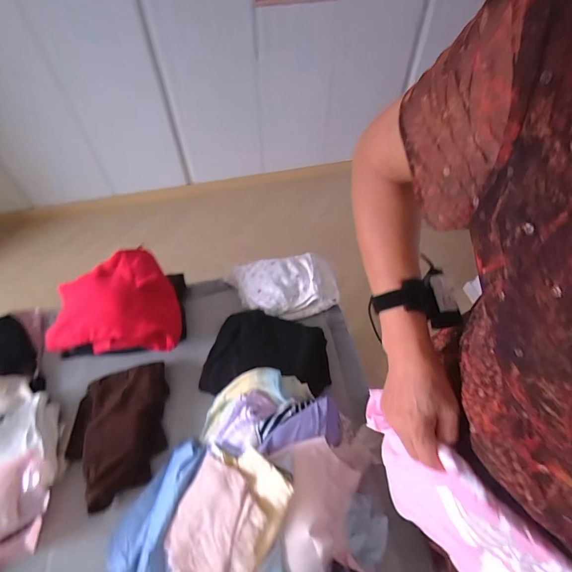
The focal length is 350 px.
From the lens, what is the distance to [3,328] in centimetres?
88.9

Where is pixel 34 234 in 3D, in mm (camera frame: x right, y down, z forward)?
(-1329, -274, 1822)

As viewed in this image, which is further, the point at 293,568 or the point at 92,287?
the point at 92,287

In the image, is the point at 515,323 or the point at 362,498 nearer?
the point at 515,323

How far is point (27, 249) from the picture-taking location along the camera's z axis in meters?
1.805

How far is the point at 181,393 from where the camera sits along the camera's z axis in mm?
813

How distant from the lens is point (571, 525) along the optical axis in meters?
0.258

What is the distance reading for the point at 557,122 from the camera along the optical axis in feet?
0.600

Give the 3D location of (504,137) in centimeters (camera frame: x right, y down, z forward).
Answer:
(13.1, -8.9, 20.7)

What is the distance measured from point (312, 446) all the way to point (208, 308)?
52.3 cm

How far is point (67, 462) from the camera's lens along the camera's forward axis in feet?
2.395

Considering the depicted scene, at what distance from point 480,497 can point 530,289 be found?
213 millimetres

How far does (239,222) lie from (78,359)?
1.137 metres

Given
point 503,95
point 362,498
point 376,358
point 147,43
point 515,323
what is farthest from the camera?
point 147,43

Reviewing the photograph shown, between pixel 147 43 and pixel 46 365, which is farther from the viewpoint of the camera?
pixel 147 43

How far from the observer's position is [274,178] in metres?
2.080

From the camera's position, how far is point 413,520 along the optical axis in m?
0.478

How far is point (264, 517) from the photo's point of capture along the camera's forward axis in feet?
1.827

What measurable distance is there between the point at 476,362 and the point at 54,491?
0.816m

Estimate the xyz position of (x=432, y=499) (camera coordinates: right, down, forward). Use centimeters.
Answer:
(18.4, 26.8, 43.3)

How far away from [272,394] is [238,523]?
0.219m

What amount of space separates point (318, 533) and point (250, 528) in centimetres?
11.5

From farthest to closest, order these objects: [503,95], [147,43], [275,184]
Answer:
[275,184] > [147,43] > [503,95]
